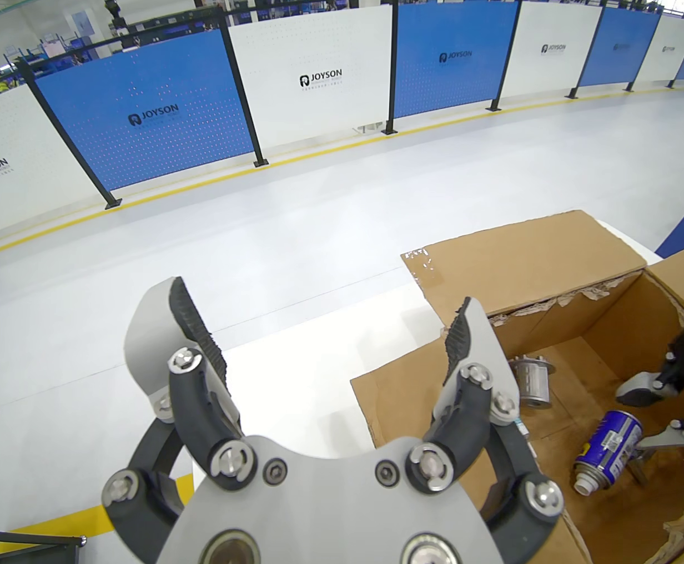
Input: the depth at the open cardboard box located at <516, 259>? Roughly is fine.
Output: Looks like 0.35 meters.
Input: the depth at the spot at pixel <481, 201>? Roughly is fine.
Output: Looks like 1.96 meters.
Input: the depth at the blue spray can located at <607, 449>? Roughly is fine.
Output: Looks like 0.29 meters.
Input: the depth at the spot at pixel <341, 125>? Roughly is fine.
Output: Looks like 2.71 meters.
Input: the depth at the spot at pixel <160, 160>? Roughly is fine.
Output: Looks like 2.30 meters.
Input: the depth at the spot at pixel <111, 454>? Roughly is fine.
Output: Looks like 0.97 meters.
